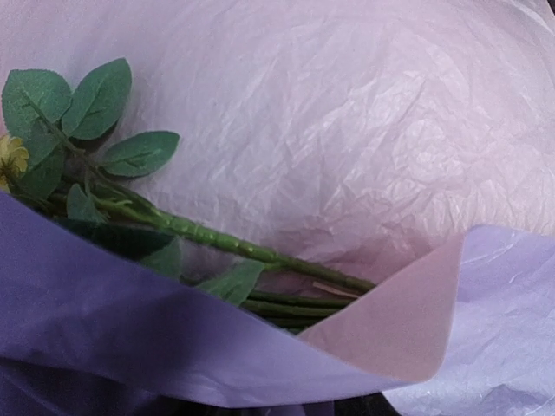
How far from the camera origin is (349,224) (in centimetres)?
10.9

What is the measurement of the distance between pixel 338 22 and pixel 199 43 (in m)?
0.07

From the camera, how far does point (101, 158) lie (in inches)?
4.11

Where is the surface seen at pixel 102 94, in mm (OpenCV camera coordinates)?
(-80, -53, 103)

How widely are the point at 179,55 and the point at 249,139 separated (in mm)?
53

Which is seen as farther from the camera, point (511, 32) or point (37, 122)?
point (511, 32)

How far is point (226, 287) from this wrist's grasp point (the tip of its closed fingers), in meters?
0.04

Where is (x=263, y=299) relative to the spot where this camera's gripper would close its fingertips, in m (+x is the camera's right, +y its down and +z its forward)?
(-0.009, -0.023, 0.011)

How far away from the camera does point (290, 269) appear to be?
0.350 ft

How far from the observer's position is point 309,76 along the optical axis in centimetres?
11.1

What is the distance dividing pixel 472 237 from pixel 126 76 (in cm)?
16.8

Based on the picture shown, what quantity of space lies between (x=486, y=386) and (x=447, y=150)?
0.12 m

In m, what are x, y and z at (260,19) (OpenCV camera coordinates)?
(-0.011, -0.090, 0.112)

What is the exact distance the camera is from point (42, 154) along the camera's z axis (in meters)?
0.09

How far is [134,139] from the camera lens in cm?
10.6

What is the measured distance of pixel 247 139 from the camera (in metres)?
0.11

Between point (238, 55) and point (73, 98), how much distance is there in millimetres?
77

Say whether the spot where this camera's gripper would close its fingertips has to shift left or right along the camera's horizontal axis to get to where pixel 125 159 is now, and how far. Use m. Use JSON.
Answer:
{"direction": "left", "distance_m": 0.066}

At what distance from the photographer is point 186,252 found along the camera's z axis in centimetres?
10.7

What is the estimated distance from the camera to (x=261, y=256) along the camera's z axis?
4.17 inches

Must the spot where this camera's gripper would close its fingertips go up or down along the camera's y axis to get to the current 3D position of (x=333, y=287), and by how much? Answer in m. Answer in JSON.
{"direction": "up", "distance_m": 0.026}

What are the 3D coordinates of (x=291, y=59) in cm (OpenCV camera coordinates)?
(0.3, -6.7, 11.2)
